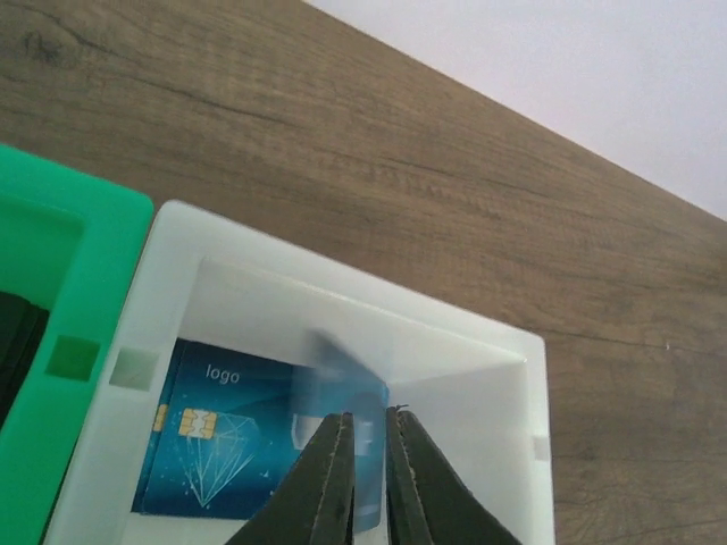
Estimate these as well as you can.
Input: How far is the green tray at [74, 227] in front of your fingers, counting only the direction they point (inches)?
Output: ~0.4 inches
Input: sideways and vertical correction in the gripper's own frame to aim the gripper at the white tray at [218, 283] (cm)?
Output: 3.6 centimeters left; 2.6 centimeters up
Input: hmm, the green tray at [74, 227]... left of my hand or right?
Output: left
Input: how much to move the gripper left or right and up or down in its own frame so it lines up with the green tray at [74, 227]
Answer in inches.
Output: 2.3 inches left; 1.7 inches up
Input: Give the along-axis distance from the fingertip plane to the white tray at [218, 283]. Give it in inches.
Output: ~0.9 inches
